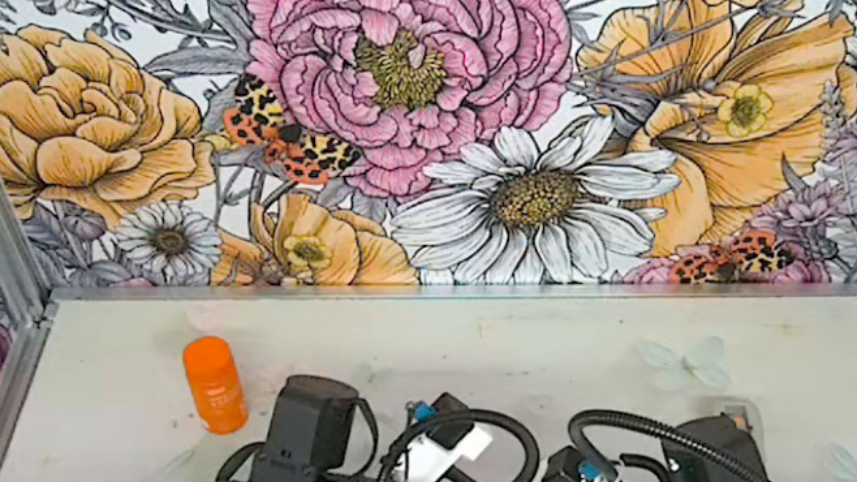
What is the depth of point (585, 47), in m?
1.037
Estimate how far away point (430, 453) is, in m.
0.757
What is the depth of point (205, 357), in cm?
105.6
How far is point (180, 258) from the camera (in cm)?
125.7
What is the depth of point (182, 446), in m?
1.099
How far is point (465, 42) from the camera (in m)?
1.034
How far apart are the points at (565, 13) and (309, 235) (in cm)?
41.2
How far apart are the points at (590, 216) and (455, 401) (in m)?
0.527
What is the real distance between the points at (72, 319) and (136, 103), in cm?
30.5
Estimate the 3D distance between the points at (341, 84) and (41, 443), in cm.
52.0
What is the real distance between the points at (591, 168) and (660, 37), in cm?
17.1
